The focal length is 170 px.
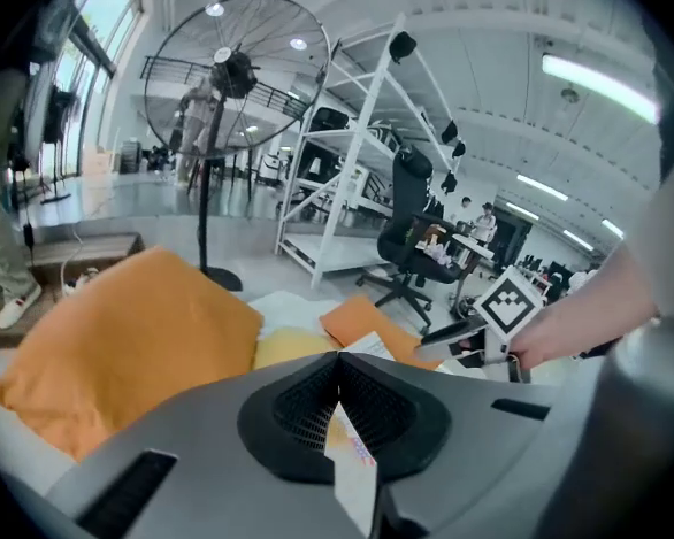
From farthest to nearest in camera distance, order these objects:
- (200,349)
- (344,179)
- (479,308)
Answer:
(344,179) → (200,349) → (479,308)

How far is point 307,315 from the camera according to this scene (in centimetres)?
60.3

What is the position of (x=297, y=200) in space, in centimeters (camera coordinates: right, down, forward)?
(-47.6, -82.6, 196.6)

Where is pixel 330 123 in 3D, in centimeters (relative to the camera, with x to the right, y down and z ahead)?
(-6.3, -142.0, 138.6)

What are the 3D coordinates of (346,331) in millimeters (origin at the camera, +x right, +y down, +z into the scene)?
(30, 190, 514)

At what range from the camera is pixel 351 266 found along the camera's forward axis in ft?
4.472

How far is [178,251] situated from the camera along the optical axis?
96.9 centimetres

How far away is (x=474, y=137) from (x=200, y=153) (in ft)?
15.464

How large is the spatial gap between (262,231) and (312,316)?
1.054m

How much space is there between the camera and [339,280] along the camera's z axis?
1429 mm

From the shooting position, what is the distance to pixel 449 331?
23.4cm

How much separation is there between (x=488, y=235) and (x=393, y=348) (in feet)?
12.764

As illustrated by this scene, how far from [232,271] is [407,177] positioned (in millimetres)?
1403

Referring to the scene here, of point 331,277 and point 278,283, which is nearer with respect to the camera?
point 278,283

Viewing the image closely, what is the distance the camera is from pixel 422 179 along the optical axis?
122.0cm

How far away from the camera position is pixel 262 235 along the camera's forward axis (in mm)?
1385

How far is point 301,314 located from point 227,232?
1.005 m

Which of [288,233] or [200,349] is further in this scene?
[288,233]

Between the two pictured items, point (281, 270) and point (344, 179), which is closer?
point (344, 179)

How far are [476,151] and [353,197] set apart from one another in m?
4.593

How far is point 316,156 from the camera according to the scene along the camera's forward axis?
159.7 centimetres

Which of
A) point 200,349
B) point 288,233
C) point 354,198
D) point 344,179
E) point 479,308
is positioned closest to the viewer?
point 479,308

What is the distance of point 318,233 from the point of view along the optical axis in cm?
179.4
